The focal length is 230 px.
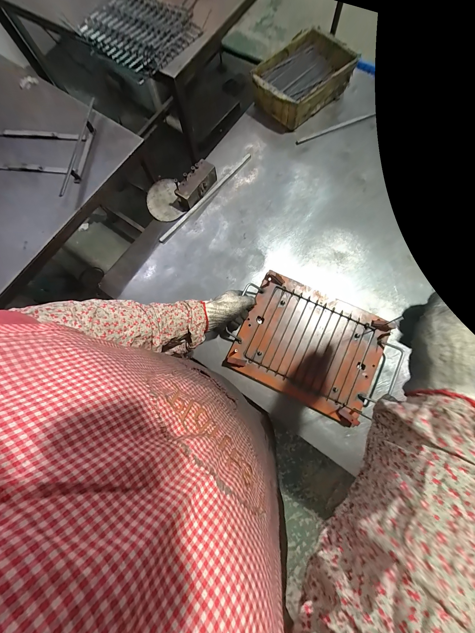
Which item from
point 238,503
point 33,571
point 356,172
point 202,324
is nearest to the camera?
point 33,571

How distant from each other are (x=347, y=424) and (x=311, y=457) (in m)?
0.739

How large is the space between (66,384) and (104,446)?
0.153 ft

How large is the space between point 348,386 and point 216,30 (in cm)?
99.9

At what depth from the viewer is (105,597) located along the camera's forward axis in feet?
0.286

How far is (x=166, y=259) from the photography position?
1.906ft

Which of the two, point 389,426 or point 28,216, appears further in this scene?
point 28,216

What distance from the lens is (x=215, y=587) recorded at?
114 mm

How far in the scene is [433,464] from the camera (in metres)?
0.191

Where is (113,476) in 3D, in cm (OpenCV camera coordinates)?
(-6.6, 8.6, 12.1)

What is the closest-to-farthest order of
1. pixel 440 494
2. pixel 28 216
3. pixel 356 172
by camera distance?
pixel 440 494 → pixel 28 216 → pixel 356 172

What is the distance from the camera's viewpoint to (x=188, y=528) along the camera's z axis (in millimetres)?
127

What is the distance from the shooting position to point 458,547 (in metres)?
0.164

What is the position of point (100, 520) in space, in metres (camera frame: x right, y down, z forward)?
(-0.064, 0.096, 0.106)

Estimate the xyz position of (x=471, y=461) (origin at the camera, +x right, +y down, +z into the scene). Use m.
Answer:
(0.190, 0.118, 0.184)

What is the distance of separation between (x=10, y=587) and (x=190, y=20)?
3.407 feet

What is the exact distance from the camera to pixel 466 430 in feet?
0.633

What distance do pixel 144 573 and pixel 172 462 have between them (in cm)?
5.2

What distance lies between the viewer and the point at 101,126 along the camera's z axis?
51.8 centimetres

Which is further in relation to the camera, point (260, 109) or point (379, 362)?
point (260, 109)

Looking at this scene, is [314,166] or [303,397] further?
[314,166]

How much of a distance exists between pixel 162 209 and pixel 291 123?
43.8 cm

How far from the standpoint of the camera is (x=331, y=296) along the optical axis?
1.760 ft
